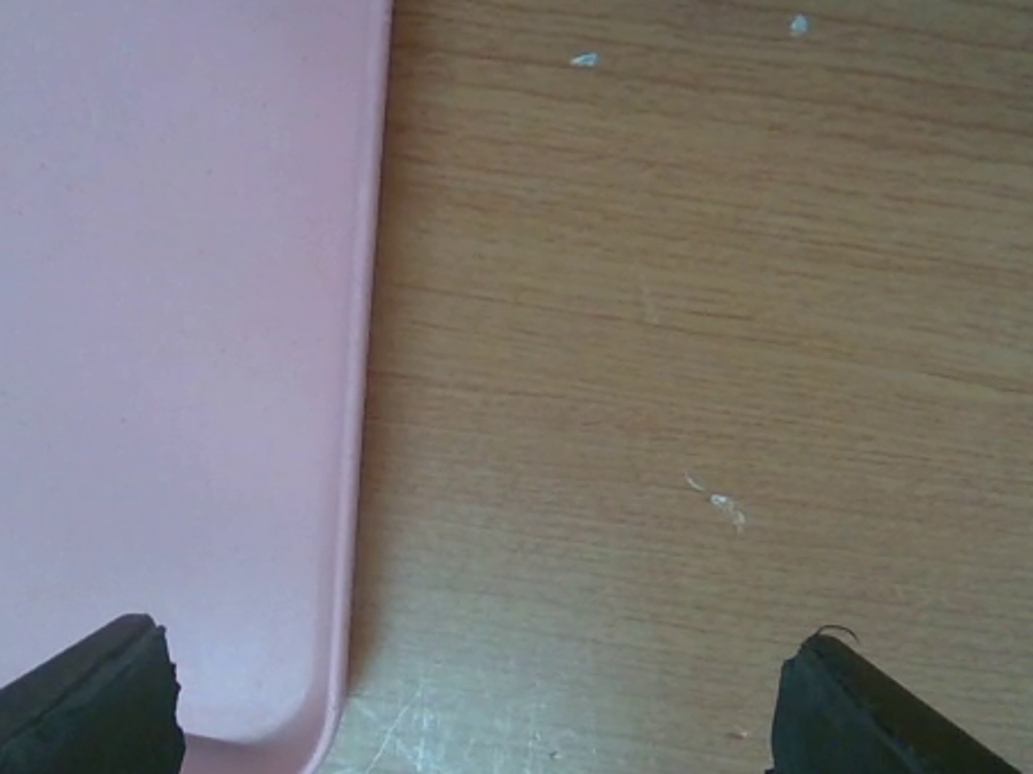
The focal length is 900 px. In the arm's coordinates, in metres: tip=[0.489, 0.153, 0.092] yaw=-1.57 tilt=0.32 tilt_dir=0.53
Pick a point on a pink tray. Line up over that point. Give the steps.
Pink tray: pixel (62, 53)
Spot straight below the gripper: (552, 468)
Error right in the image ≈ -0.095 m
Error up in the image ≈ 0.077 m
Image right, in the arm's axes = (cos(yaw), sin(yaw)) = (cos(-1.57), sin(-1.57)) = (0.001, -1.000)
Image up, in the arm's axes = (-sin(yaw), cos(yaw)) = (1.000, 0.001)
Move = error right × image right + error up × image up = -0.095 × (0.001, -1.000) + 0.077 × (1.000, 0.001) = (0.077, 0.095) m
Goal = tip + move = (0.489, 0.153) + (0.077, 0.095) = (0.566, 0.248) m
Length of the move = √(0.077² + 0.095²) = 0.122 m
Already lined up (within 0.02 m)? 0.122 ≥ 0.02, so no
